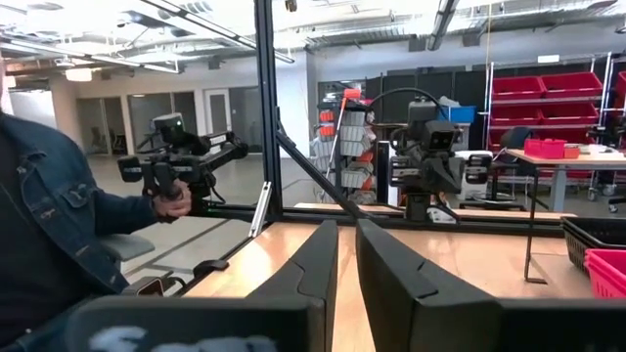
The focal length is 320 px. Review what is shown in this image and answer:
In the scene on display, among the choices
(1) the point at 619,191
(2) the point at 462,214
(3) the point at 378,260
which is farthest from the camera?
(1) the point at 619,191

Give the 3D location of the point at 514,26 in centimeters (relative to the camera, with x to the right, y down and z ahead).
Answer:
(246.1, -184.1, 382.1)

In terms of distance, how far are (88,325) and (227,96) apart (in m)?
4.923

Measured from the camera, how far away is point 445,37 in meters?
4.238

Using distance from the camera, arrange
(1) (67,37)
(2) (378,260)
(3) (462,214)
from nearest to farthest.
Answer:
1. (2) (378,260)
2. (3) (462,214)
3. (1) (67,37)

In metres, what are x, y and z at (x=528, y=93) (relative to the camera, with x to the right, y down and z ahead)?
(2.265, -0.887, 3.297)

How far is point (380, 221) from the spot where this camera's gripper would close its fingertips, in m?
0.662

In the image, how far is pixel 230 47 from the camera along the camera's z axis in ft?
15.014

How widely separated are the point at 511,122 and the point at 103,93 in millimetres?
5511

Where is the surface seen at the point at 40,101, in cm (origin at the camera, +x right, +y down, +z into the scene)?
(-387.7, -108.7, 444.8)

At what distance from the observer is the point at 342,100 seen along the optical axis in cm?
259.6

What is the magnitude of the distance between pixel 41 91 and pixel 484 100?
5940 mm

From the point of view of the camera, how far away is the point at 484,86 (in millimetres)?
3661

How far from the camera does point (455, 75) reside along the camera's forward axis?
3815 mm

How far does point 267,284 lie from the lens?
62 millimetres

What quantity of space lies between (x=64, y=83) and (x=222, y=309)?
20.148ft

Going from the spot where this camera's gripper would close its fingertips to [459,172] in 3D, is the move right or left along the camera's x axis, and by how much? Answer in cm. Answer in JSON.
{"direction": "right", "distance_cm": 23.6}

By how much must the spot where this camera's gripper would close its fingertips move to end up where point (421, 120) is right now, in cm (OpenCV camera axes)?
(20.0, -13.0, 50.7)

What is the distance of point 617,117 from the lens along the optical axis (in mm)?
2904

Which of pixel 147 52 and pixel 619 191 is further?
pixel 147 52

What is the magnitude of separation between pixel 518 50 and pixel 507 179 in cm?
189.9

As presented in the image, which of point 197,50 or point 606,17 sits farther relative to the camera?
point 197,50

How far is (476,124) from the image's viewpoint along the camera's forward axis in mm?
3745

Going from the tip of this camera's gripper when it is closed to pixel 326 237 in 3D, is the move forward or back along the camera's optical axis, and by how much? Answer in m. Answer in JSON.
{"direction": "back", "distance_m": 0.021}

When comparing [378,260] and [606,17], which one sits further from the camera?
[606,17]

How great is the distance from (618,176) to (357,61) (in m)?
3.252

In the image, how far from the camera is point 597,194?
3.234 m
